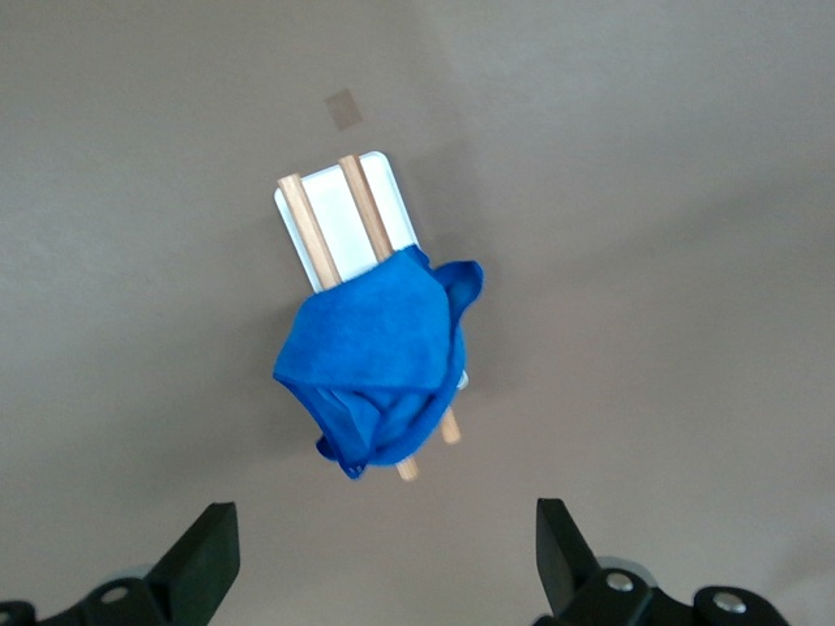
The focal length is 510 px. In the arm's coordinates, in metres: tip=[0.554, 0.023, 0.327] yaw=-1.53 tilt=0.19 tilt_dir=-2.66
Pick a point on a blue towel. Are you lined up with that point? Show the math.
Blue towel: pixel (372, 357)
Going straight down, the gripper lands at: (382, 335)
Error right in the picture: about -0.008 m
Error up in the picture: about -0.015 m
Picture right, in the arm's axes = (cos(yaw), sin(yaw)) = (cos(-1.53), sin(-1.53)) = (0.041, -0.999)
Picture up, in the arm's axes = (-sin(yaw), cos(yaw)) = (0.999, 0.041)
Move = error right * picture right + error up * picture up = -0.008 * (0.041, -0.999) + (-0.015) * (0.999, 0.041) = (-0.015, 0.007) m
Goal = tip + move = (0.554, 0.023) + (-0.015, 0.007) = (0.539, 0.030) m
Length of the move = sqrt((-0.015)^2 + 0.007^2) = 0.017 m
Lined up (within 0.02 m)? 0.017 < 0.02, so yes
